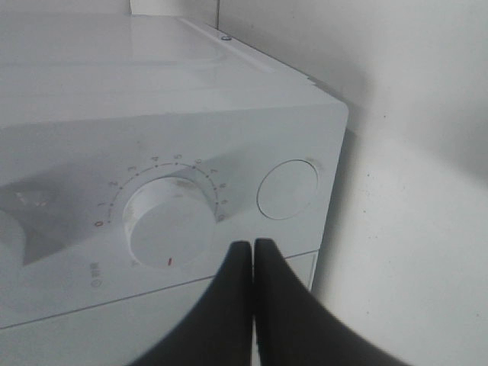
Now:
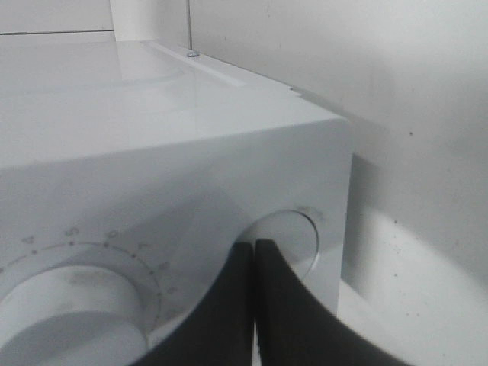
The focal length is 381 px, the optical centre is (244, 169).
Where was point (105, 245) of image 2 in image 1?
[193, 167]
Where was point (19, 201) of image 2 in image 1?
[154, 135]
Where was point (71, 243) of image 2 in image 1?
[176, 163]
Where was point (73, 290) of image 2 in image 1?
[179, 189]
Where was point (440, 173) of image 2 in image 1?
[398, 144]
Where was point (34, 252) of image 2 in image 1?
[156, 166]
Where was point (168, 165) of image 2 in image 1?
[235, 122]
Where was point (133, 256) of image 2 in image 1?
[207, 176]
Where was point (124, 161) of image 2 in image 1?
[211, 117]
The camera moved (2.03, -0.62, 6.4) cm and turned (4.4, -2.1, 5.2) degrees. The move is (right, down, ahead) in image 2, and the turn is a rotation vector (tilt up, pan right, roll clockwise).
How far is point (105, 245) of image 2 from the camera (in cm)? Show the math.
Match in image 1: (193, 167)
Lens distortion: small
With the camera's turn undone = (193, 167) rotated by (-4.4, 2.1, -5.2) degrees = (208, 200)
Disparity in x = 208 - 105 = 103 px
Pixels from centre = 208 - 244 = -36 px
Depth = (focal length * move right - pixels from centre * move ahead) / disparity = (381 * 2.03 - (-36) * 6.4) / 103 = (773.43 - (-230.4)) / 103 = 1003.83 / 103 = 9.7 cm
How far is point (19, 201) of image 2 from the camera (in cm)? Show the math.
Match in image 1: (154, 135)
Lens distortion: small
With the camera's turn undone = (154, 135) rotated by (-4.4, 2.1, -5.2) degrees = (168, 172)
Disparity in x = 168 - 19 = 149 px
Pixels from centre = 168 - 244 = -76 px
Depth = (focal length * move right - pixels from centre * move ahead) / disparity = (381 * 2.03 - (-76) * 6.4) / 149 = (773.43 - (-486.4)) / 149 = 1259.83 / 149 = 8.5 cm
